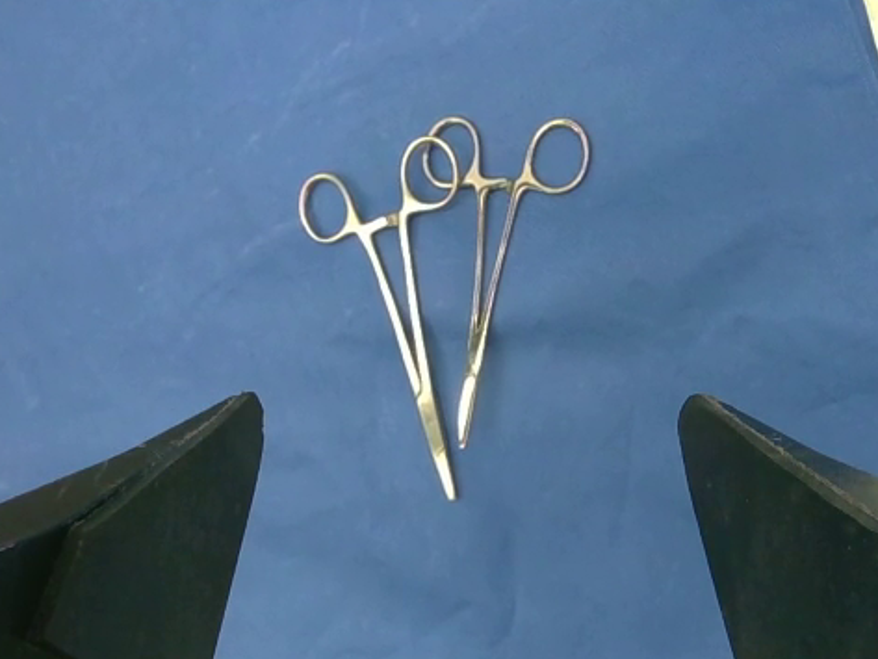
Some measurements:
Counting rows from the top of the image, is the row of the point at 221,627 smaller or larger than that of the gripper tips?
larger
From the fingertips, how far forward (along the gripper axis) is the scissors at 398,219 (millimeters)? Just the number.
135
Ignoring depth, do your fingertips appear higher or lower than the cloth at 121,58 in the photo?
lower
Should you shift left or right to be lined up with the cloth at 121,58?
left
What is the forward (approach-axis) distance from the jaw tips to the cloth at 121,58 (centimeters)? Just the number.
22.2
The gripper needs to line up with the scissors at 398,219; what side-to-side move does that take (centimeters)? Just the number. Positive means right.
-3.0
